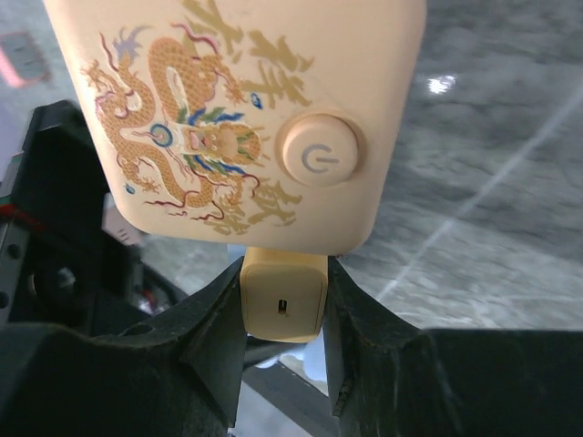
* **the yellow plug @ 282,288 distance from lens (meters):** 0.112
* **the socket @ 237,118 distance from lens (meters):** 0.070
* **the spot at 481,235 distance from lens (meters):** 0.149
* **the spot at 196,113 distance from lens (meters):** 0.070
* **the spot at 155,297 distance from lens (meters):** 0.517
* **the spot at 250,332 distance from lens (meters):** 0.102
* **measured depth of the spot at 512,289 (meters):** 0.153
